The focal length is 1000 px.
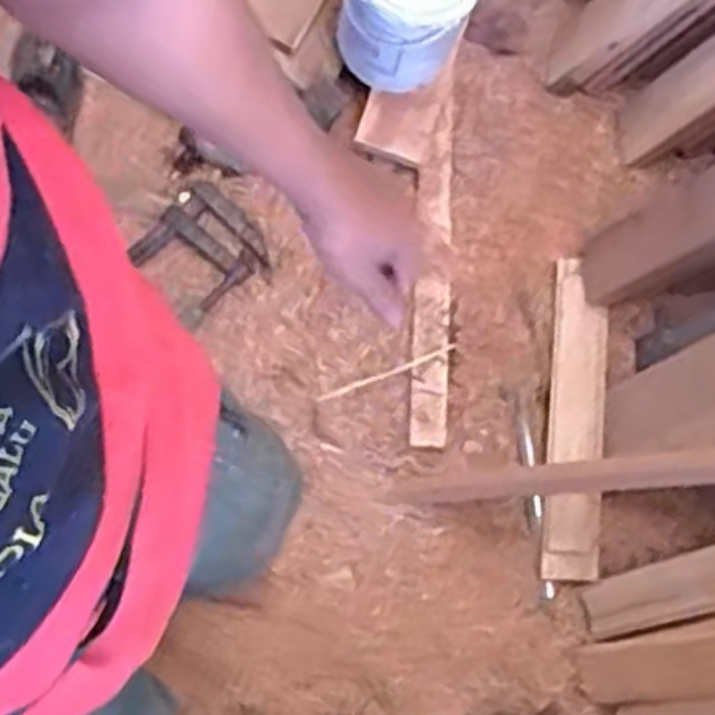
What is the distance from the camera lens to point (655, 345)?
148.0cm

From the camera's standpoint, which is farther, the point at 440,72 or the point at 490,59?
the point at 490,59

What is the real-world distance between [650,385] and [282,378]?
0.554 meters

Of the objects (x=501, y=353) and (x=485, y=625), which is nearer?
(x=485, y=625)

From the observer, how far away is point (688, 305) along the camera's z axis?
4.746 ft

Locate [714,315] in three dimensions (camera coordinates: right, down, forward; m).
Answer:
(0.498, -0.055, 1.407)

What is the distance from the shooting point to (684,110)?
1.668m

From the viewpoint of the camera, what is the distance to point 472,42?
176.8 cm

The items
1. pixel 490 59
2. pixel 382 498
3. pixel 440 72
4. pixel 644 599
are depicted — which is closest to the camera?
pixel 644 599

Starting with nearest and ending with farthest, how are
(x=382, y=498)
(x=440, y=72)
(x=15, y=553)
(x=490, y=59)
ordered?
(x=15, y=553), (x=382, y=498), (x=440, y=72), (x=490, y=59)

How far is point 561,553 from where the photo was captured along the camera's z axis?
1.424 m

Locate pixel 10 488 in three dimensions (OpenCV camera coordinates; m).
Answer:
(-0.109, 0.041, 0.309)

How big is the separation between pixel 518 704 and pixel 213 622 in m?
0.456

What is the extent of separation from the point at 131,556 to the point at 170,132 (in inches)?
53.25

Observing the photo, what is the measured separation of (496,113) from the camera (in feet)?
5.854

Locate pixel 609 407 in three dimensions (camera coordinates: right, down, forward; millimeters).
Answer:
(382, 78, 1513)

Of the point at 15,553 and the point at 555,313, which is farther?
the point at 555,313

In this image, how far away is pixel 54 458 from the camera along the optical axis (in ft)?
1.087

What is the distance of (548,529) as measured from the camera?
1447mm

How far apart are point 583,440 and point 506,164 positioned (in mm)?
507

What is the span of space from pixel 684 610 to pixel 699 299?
0.449 m

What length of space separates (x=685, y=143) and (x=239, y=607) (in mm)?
1039

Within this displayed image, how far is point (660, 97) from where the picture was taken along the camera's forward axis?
5.559 feet
